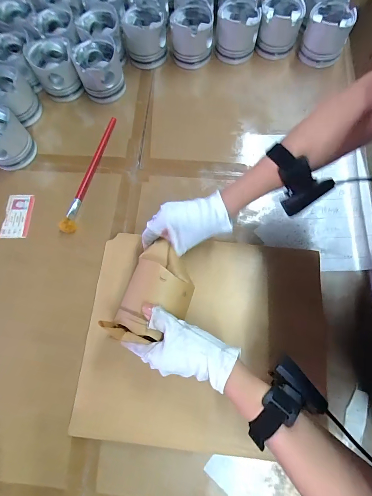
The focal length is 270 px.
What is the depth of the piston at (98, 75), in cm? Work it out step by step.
Opposite edges: (86, 40), (112, 102)
Real span ≈ 14.7 cm
Span in the image = √((112 - 86)² + (102 - 40)²) = 67 px
Depth = focal length · real span / span in the image = 270 · 14.7 / 67 = 59.2 cm
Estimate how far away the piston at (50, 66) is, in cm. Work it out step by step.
Opposite edges: (44, 38), (64, 102)
Real span ≈ 14.8 cm
Span in the image = √((64 - 44)² + (102 - 38)²) = 67 px
Depth = focal length · real span / span in the image = 270 · 14.8 / 67 = 59.6 cm
